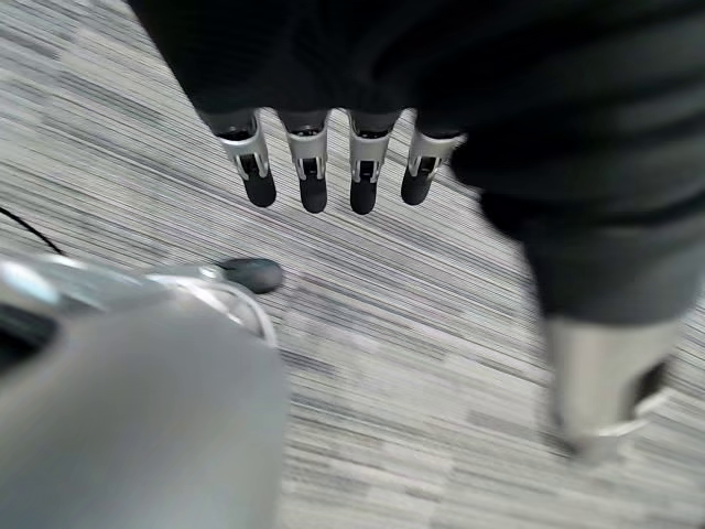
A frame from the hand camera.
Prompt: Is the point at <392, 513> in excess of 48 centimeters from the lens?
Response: Yes.

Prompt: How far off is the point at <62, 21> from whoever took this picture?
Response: 47.3 centimeters.

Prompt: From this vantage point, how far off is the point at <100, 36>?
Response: 48.4 centimeters.

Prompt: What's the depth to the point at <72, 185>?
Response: 50.6 centimeters.

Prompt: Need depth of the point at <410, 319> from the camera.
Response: 61.3 centimeters.

